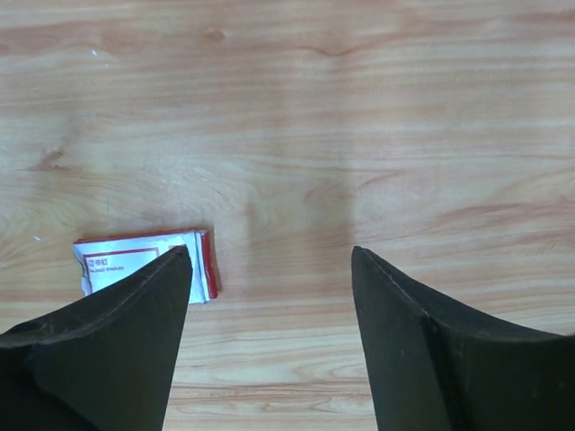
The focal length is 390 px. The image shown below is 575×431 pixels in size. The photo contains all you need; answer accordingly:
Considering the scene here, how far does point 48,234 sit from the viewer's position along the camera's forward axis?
0.687ft

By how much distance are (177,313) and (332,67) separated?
13.9 centimetres

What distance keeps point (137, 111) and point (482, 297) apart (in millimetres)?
209

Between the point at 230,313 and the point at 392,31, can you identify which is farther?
the point at 230,313

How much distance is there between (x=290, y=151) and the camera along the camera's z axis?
0.200 meters

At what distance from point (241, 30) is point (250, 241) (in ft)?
0.353

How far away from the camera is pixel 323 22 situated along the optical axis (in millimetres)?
190

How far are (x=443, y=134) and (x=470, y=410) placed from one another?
0.160 meters

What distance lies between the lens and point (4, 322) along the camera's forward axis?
21.8 cm

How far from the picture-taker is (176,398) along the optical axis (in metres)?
0.224

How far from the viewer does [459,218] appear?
20.5 cm

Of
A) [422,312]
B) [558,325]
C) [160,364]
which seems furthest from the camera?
[558,325]

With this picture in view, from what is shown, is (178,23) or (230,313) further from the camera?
(230,313)

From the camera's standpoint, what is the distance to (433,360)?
0.244ft

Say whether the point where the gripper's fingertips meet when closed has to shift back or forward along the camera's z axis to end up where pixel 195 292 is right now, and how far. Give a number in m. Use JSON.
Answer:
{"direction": "forward", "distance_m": 0.052}

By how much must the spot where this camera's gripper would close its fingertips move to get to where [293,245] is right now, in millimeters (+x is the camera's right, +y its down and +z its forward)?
(10, 0, 59)

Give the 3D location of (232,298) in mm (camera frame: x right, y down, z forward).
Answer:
(-31, 46, 214)

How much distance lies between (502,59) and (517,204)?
0.073m

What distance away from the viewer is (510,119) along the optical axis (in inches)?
7.72

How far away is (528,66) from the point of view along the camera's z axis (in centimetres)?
19.2

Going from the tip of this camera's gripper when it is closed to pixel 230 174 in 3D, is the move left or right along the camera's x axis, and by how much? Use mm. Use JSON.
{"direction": "left", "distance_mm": 24}

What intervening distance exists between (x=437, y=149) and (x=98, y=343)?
7.08 inches

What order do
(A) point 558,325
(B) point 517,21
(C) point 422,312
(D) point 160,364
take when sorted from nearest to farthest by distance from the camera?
(C) point 422,312
(D) point 160,364
(B) point 517,21
(A) point 558,325

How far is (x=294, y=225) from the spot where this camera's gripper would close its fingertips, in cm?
5.9

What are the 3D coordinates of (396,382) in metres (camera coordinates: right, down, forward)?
(0.027, 0.042, 0.098)

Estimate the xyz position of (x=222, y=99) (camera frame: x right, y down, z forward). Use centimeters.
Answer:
(-3.4, -6.0, 19.6)

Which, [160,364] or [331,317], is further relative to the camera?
[331,317]
